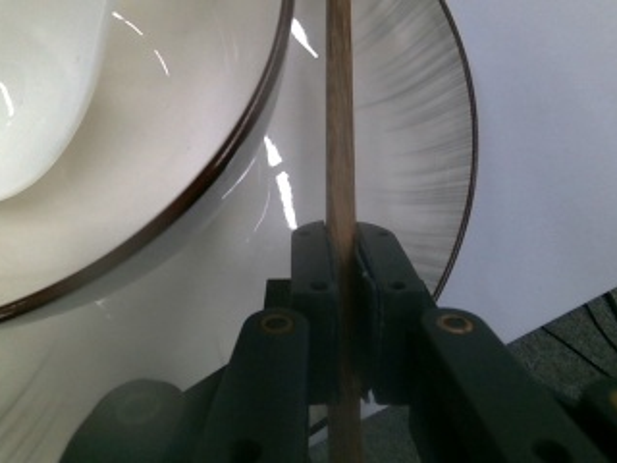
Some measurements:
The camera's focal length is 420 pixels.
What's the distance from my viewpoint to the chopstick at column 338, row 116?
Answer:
10.2cm.
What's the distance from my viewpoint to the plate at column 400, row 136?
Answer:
13.6cm.
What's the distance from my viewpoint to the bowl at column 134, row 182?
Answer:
11.7cm.
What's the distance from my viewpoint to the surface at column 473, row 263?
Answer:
13.9cm.
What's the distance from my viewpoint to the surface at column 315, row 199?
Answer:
12.4cm.
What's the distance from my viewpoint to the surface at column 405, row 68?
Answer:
13.8cm.
